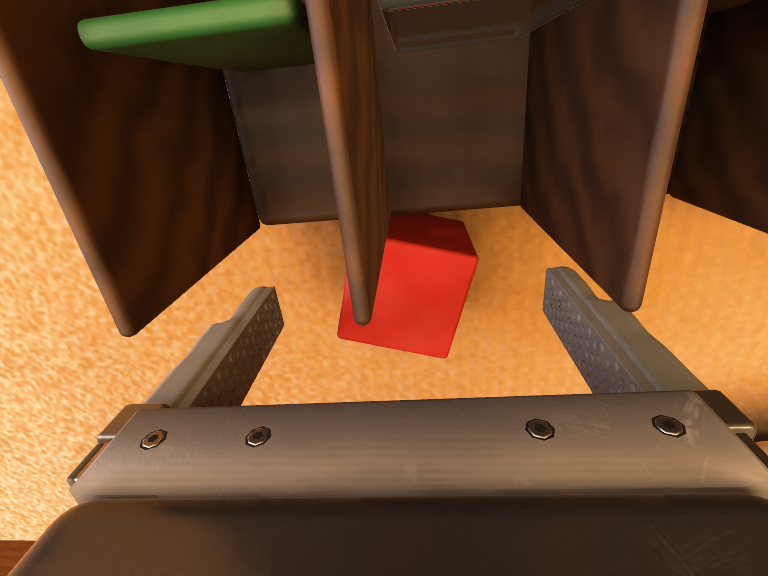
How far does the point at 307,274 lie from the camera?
21.2 centimetres

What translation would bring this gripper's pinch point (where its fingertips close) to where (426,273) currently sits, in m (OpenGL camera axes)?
(0.007, 0.010, 0.011)

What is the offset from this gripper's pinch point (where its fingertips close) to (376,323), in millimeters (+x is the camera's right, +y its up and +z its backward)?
(-13, -11, -1)

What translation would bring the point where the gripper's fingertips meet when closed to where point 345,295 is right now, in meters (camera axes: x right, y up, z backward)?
(-0.026, 0.001, 0.004)

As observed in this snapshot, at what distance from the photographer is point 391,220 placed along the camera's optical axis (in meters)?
0.170

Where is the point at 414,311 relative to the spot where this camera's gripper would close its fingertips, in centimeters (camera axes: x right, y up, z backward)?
(0.3, -0.6, 0.3)

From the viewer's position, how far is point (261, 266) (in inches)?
8.34

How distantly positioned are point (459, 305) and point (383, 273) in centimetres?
3.4

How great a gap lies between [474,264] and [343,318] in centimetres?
5.9

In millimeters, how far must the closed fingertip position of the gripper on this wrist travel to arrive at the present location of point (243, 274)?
102

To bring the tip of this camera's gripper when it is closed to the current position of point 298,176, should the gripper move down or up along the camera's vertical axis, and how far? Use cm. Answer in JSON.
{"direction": "up", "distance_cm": 4.9}

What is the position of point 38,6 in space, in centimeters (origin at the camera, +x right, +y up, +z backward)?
(-6.3, 5.1, -7.0)

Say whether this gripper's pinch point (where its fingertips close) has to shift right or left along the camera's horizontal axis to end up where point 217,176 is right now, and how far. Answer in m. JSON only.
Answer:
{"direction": "left", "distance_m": 0.066}

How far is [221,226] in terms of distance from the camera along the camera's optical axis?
0.131 meters

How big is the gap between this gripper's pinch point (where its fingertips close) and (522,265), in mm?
75

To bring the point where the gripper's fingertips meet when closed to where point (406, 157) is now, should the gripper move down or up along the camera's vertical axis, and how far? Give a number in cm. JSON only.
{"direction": "up", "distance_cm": 5.4}

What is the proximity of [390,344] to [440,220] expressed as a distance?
0.210 ft

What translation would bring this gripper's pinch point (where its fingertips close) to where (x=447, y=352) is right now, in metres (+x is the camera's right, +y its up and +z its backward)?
(0.018, -0.024, -0.005)

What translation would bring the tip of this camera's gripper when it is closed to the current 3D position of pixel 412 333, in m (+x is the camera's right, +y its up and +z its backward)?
(0.002, -0.015, -0.002)

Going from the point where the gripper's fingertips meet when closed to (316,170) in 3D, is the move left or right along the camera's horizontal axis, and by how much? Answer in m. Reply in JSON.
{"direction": "left", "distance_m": 0.037}
